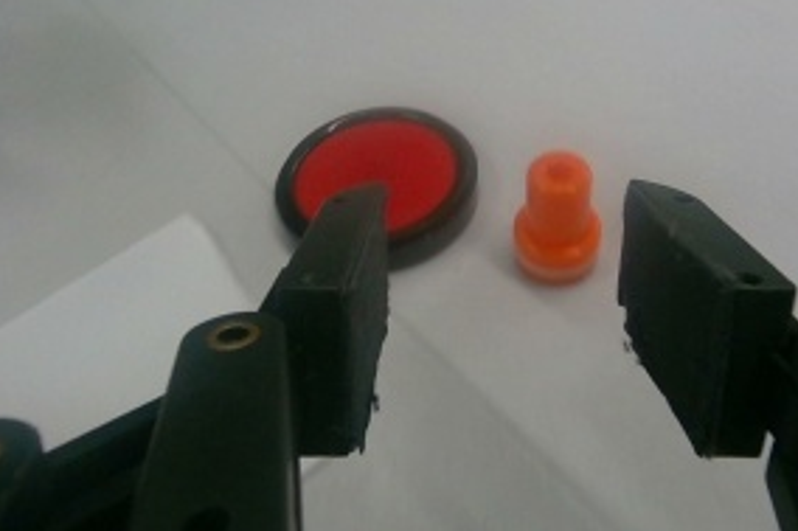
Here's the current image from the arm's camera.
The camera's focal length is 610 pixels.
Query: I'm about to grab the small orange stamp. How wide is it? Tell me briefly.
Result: About 25 millimeters across.
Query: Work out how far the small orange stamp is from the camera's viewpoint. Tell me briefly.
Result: I'd say 174 millimeters.
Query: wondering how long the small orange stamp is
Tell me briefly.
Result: 40 millimeters end to end.
